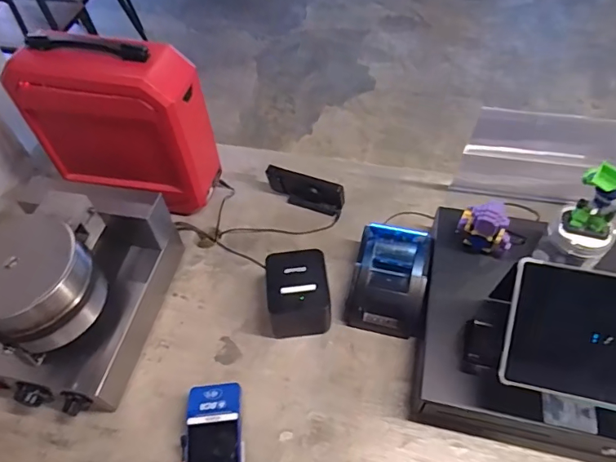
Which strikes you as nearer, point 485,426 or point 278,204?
point 485,426

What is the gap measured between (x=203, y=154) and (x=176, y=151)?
9.1cm

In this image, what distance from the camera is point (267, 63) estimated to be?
7.846ft

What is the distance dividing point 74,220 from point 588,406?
80.9 centimetres

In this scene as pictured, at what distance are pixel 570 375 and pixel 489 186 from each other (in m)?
0.461

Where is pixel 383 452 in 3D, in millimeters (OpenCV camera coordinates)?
(116, 343, 722)

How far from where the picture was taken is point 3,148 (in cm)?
106.8

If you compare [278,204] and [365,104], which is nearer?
[278,204]

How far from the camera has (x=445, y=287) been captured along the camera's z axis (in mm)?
775

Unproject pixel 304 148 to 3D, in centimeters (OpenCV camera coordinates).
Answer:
(-1.5, -38.3, 218.0)

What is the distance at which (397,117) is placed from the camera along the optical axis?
7.525 ft

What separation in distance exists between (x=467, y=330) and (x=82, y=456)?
631 mm

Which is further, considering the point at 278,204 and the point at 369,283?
the point at 278,204

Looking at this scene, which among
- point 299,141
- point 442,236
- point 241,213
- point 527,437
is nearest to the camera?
point 527,437

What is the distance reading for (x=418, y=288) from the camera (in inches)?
31.16

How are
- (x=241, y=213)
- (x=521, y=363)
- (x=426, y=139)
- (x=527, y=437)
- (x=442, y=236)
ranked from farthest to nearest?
(x=426, y=139)
(x=241, y=213)
(x=442, y=236)
(x=527, y=437)
(x=521, y=363)

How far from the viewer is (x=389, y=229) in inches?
32.58

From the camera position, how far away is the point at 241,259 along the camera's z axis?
0.938 metres

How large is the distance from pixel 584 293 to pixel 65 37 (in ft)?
2.918

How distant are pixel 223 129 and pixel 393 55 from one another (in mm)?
1026

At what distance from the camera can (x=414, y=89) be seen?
2382 mm

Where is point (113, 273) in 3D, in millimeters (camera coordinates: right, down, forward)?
(-367, 79, 886)

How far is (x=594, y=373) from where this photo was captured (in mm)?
576
